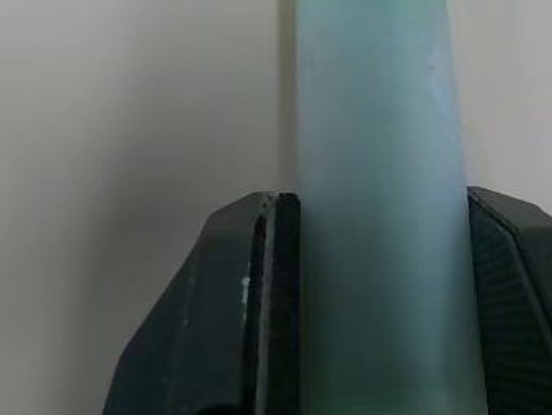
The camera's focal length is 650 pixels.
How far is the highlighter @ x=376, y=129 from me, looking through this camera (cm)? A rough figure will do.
Roughly 9cm
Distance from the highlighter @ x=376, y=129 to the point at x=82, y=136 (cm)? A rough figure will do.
Roughly 6cm
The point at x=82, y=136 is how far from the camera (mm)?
Roughly 116mm
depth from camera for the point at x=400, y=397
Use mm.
Roughly 81mm
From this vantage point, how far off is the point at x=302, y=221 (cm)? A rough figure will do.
Roughly 9cm
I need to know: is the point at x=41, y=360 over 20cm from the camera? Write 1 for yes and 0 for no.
0
